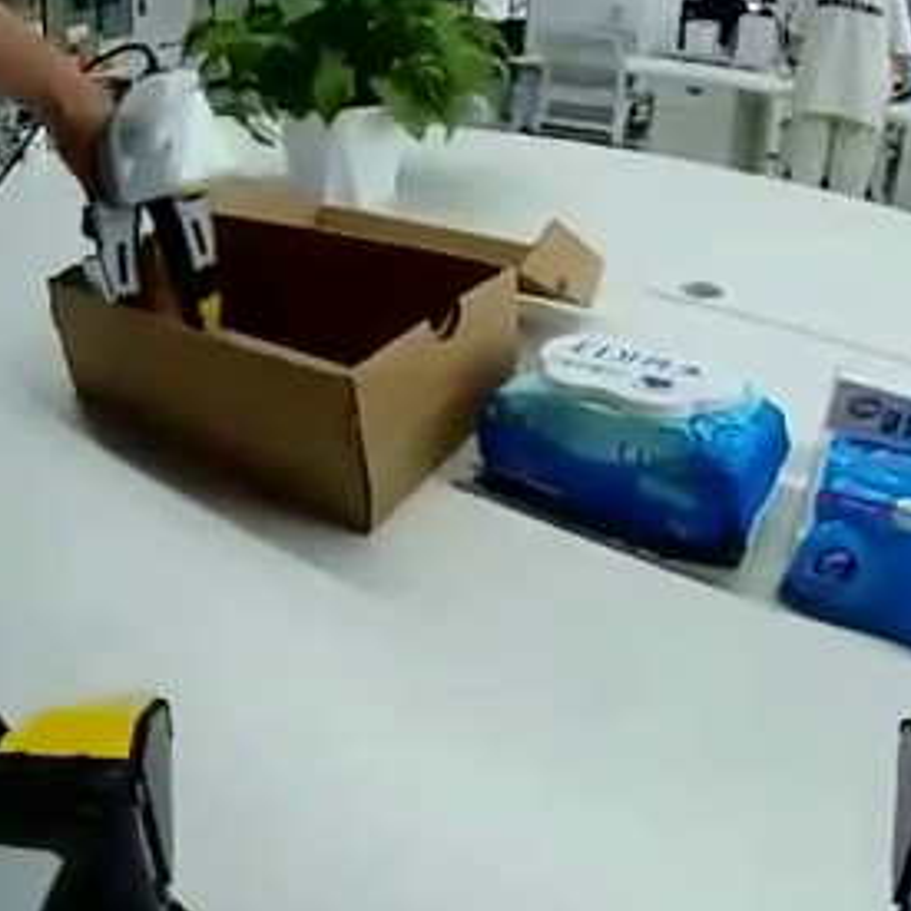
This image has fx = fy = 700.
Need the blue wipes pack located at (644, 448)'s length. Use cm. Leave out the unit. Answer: 14.8
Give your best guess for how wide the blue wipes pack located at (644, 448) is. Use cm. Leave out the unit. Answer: 9.7
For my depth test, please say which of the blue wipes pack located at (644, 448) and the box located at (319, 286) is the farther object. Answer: box
